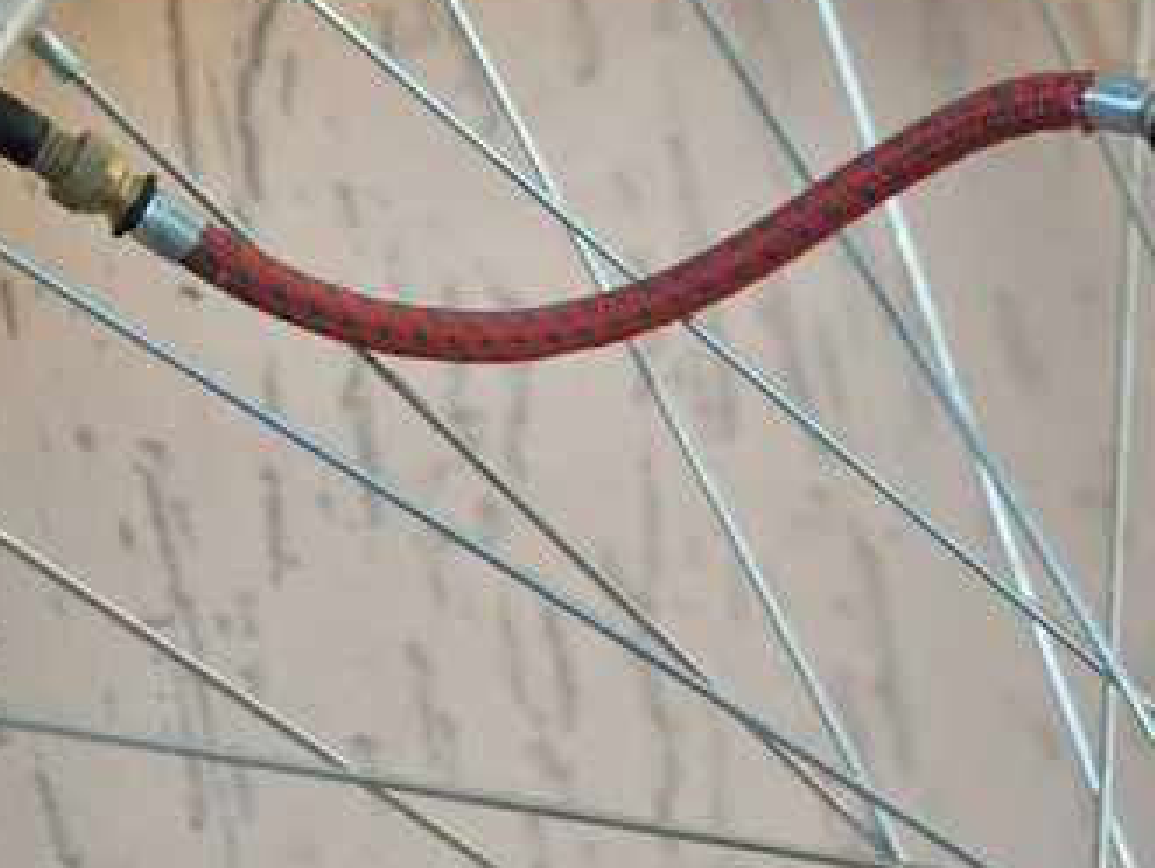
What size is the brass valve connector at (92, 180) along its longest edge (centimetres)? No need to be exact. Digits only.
2
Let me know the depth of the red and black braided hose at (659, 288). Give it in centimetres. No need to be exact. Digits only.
58
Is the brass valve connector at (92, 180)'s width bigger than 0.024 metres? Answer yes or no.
no
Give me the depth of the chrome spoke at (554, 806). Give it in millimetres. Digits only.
582
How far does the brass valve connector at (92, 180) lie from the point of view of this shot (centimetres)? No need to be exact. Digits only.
57
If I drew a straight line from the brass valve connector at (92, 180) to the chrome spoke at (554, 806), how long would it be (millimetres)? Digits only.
125
